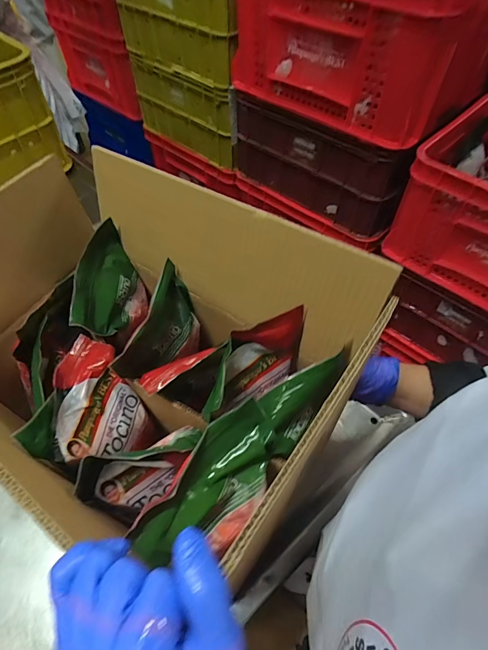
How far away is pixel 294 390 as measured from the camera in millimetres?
358

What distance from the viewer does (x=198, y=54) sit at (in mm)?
1104

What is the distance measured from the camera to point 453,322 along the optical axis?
102.3 centimetres

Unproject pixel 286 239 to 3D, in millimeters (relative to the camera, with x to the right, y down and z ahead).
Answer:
(38, -78, 377)

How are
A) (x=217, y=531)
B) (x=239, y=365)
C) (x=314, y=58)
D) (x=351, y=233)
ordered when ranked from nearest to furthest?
(x=217, y=531)
(x=239, y=365)
(x=314, y=58)
(x=351, y=233)

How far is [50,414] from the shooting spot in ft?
1.117

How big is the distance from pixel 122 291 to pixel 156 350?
4.14 inches

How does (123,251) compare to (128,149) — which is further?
(128,149)

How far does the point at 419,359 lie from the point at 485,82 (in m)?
0.711

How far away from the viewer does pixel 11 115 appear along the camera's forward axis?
2.818 feet

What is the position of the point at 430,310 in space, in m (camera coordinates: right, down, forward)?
(0.492, -0.026, 1.048)

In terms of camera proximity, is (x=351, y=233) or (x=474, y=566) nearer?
(x=474, y=566)

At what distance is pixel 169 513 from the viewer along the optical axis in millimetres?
286

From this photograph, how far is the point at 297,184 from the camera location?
1.118m

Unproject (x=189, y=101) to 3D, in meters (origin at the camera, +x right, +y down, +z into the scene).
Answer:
(-0.181, -0.679, 1.249)

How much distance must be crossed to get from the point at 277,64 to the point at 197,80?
0.300m

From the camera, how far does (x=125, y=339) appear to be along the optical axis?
1.656 ft

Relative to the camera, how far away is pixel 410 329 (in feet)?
3.677

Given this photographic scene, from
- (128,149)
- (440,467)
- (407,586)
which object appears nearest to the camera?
(407,586)

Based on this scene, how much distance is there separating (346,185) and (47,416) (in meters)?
0.920

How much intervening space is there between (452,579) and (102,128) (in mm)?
1856

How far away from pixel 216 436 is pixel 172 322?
0.640 feet

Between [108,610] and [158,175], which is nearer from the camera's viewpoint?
[108,610]
